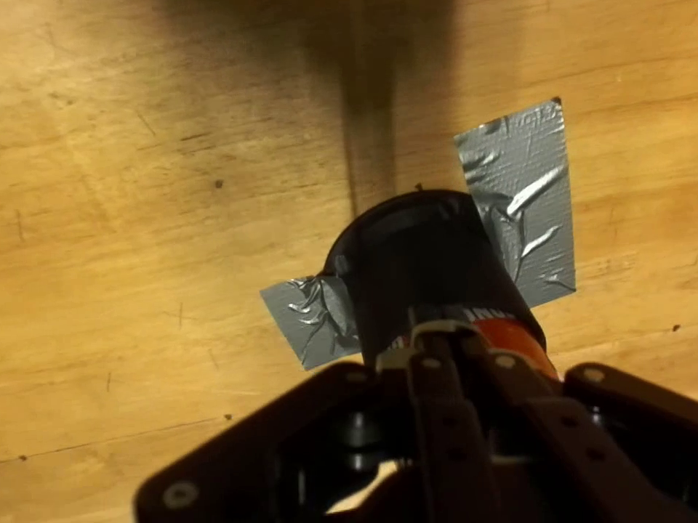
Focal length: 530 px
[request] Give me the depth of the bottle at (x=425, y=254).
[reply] around 22.9 centimeters
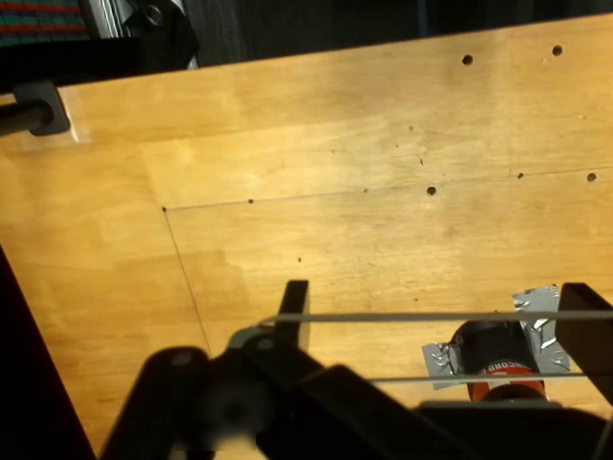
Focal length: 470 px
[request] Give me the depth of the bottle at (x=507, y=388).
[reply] around 43.6 centimeters
